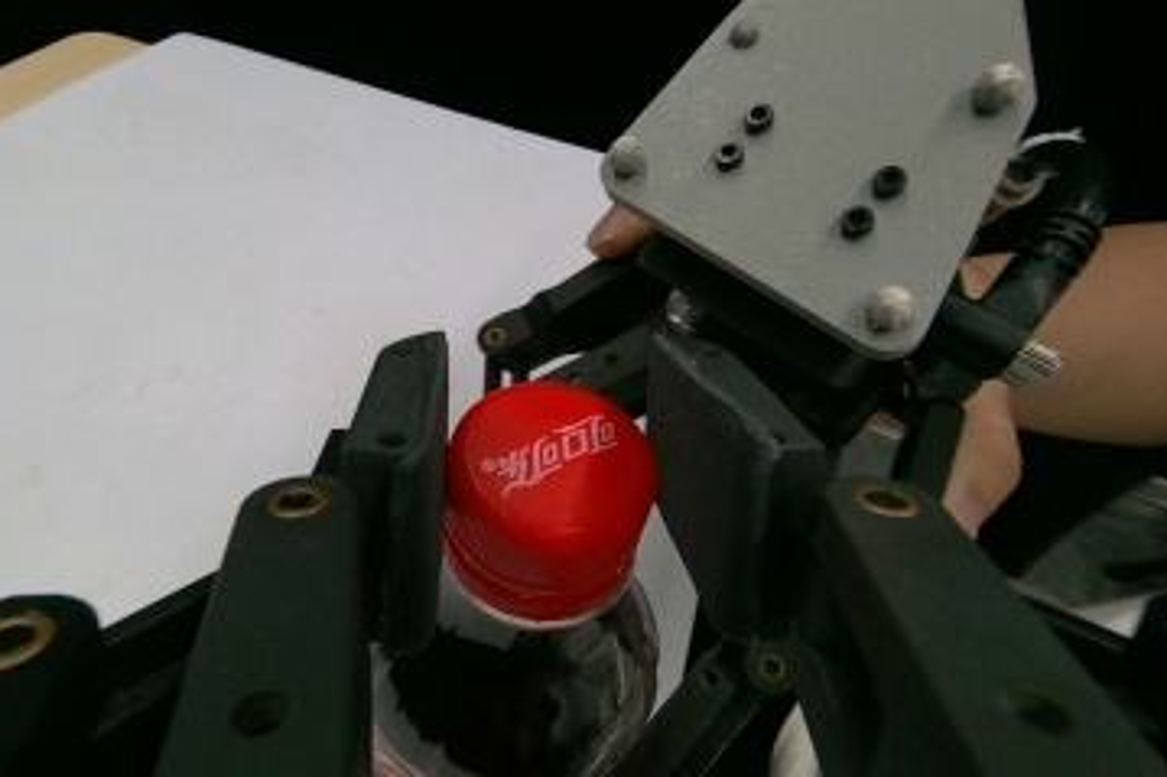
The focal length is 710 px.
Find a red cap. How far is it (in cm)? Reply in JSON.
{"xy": [550, 456], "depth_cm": 10.0}
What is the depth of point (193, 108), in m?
0.49
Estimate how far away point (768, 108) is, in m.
0.12
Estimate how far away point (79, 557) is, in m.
0.27
